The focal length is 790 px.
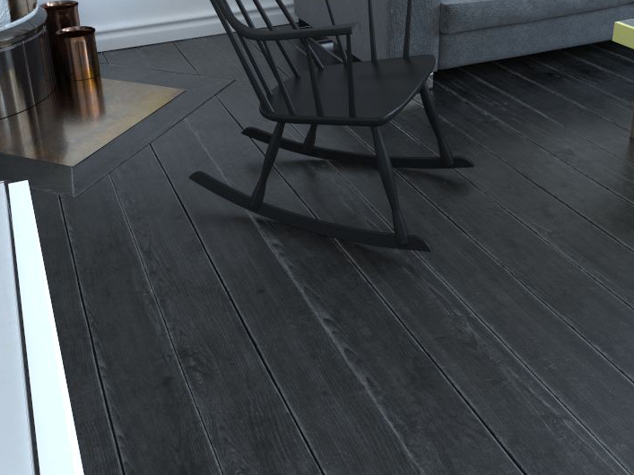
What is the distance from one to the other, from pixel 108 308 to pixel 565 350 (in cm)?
107

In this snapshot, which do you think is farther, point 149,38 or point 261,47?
point 149,38

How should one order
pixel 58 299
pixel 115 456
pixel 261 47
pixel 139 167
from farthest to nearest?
1. pixel 139 167
2. pixel 261 47
3. pixel 58 299
4. pixel 115 456

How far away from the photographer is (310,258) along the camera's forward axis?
2.15m

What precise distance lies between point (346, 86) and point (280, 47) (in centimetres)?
29

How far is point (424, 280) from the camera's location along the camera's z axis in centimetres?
206

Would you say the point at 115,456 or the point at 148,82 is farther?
the point at 148,82

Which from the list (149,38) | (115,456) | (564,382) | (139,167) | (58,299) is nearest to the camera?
(115,456)

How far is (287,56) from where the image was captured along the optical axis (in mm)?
2384

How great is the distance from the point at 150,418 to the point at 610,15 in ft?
8.61

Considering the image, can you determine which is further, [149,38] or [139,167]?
[149,38]

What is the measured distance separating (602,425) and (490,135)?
134cm

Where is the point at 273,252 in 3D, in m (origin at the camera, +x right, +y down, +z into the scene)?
(-0.12, 0.04, 2.18)

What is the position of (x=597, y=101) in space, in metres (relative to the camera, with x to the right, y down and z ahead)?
(1.06, -0.51, 3.00)

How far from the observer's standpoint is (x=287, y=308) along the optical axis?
1.97 metres

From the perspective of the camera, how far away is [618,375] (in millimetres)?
1761

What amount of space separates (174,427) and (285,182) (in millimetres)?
1045

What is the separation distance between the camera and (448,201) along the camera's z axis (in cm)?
240

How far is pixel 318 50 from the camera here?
3604mm

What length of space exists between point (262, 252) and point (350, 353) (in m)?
0.47

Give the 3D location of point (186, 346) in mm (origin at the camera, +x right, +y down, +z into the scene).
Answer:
(-299, 246, 1856)

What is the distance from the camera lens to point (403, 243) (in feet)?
6.94

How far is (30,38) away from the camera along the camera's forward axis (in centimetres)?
300
